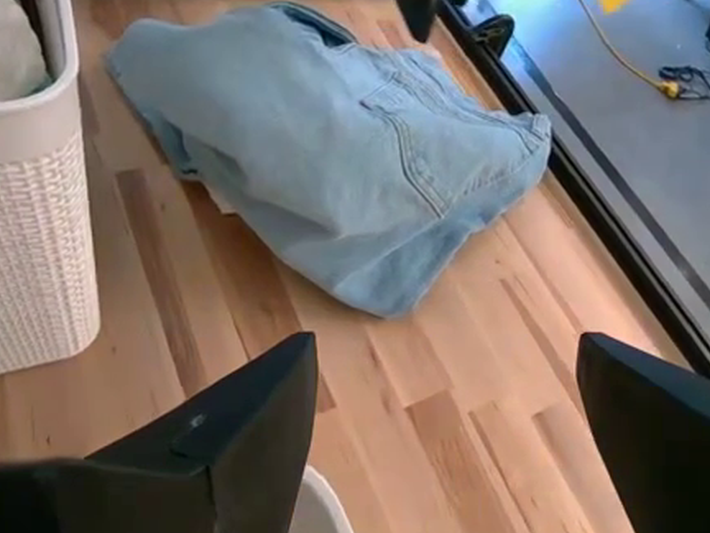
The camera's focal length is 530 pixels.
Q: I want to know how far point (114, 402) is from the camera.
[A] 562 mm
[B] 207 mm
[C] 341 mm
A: C
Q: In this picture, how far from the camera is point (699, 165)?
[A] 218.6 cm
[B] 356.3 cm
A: A
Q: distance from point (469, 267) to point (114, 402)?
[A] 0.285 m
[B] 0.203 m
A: A
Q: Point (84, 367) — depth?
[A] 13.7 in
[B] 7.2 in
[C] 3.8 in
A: A
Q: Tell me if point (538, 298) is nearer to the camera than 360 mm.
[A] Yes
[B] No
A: B
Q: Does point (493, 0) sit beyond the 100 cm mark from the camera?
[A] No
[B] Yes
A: B
